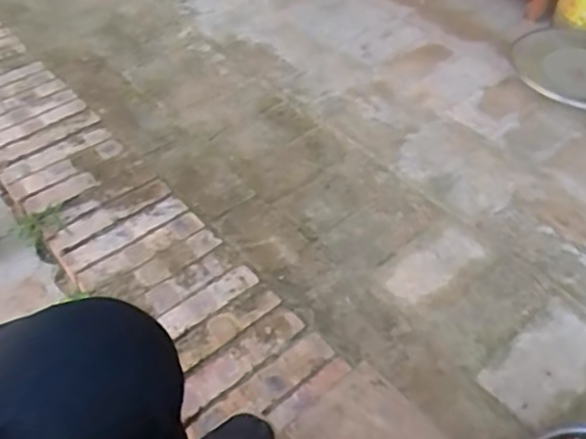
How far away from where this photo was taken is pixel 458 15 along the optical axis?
1.533 m

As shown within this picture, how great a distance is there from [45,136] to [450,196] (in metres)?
0.838

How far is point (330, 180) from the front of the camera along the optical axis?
114.8cm

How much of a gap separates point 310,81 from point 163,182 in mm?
453

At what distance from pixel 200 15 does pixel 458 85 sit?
0.770 m

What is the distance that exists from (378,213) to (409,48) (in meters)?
0.584

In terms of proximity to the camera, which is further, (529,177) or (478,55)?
(478,55)

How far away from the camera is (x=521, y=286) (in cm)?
95.8

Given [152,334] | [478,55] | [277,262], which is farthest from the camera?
[478,55]

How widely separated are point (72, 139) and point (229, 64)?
418mm

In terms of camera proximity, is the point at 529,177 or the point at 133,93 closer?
the point at 529,177

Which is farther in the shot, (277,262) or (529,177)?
(529,177)

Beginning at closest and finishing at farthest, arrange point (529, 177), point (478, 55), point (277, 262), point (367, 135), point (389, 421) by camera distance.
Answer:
point (389, 421)
point (277, 262)
point (529, 177)
point (367, 135)
point (478, 55)

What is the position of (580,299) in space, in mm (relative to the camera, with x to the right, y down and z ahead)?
(458, 128, 945)

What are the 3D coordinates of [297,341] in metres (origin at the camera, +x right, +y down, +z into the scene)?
(0.006, 0.182, 0.897)

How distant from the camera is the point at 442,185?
112.5cm

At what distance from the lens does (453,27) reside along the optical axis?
4.898 feet

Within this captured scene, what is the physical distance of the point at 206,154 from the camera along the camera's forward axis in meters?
1.181

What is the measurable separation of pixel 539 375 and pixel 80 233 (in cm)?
78.0

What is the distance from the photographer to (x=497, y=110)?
1276 mm

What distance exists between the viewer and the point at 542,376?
852mm

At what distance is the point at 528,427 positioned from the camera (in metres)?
0.805

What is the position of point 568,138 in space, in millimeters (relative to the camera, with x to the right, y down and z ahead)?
(578, -170, 1219)
